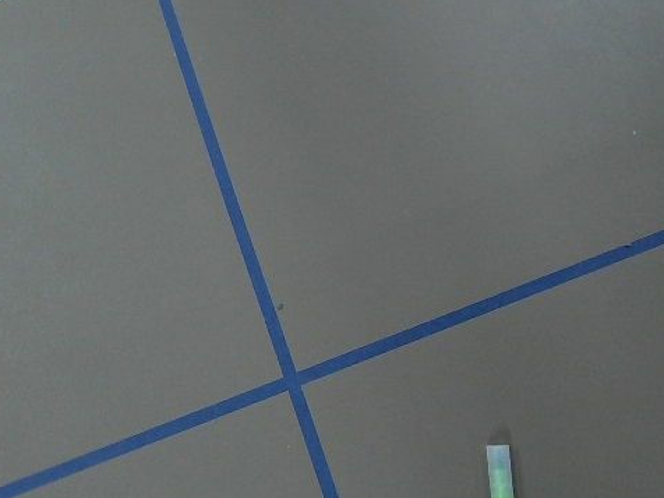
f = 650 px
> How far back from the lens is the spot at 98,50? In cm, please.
55.9 cm
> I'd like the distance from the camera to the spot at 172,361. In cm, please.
49.2 cm
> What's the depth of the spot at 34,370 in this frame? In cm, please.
50.2 cm
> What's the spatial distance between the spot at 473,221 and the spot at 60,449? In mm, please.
350 mm
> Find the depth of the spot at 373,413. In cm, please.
46.7 cm
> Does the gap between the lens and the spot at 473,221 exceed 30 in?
no
